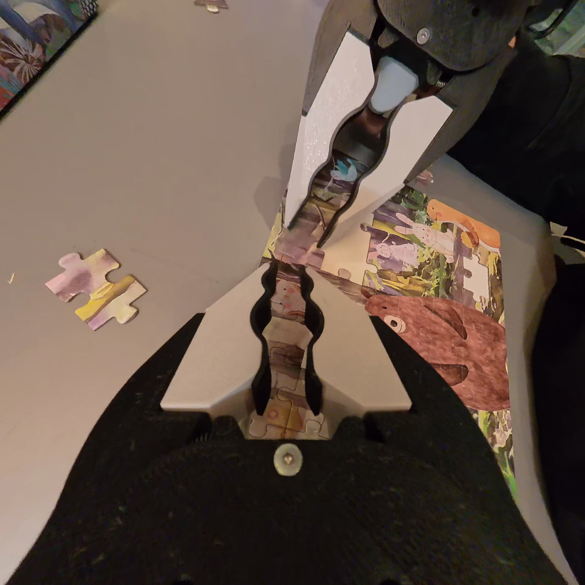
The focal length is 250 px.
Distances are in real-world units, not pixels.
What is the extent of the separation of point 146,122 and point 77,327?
0.469ft

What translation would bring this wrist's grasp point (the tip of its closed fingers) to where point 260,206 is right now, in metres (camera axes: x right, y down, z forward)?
(-0.023, -0.048, 0.024)

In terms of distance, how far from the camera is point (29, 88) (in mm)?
151

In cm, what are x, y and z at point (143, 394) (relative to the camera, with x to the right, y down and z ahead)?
(-4.0, 2.7, 6.6)

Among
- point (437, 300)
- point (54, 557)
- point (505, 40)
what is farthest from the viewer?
point (437, 300)

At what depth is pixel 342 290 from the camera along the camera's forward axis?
0.579 feet

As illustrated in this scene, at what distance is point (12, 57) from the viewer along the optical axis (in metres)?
0.14

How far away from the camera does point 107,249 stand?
0.14 m

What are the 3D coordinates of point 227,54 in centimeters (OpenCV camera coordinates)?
(-5.6, -20.3, 20.9)

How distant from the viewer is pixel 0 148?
137 mm

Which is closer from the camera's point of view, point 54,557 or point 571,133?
point 54,557

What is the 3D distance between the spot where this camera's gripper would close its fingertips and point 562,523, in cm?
25.1

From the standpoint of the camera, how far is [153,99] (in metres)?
0.18

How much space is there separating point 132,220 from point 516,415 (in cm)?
30.7

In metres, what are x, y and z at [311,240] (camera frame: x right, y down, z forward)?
(0.014, -0.038, 0.181)

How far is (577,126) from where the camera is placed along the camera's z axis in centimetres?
21.1

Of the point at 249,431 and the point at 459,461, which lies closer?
the point at 459,461

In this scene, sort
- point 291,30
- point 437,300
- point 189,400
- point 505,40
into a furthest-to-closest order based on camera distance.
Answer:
point 291,30
point 437,300
point 505,40
point 189,400

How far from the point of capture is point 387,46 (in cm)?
12.2

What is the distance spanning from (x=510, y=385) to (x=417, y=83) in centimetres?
22.9

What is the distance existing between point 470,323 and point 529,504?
128 mm

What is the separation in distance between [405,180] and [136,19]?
243mm

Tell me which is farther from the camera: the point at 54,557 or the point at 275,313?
the point at 275,313

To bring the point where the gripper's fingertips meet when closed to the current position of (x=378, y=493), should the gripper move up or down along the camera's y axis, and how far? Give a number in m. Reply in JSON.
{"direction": "down", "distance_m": 0.052}

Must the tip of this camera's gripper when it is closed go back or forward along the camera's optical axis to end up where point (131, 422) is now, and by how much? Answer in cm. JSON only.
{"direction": "back", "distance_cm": 9.3}

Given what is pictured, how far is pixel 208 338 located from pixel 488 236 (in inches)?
11.19

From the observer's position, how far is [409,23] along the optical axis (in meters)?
0.12
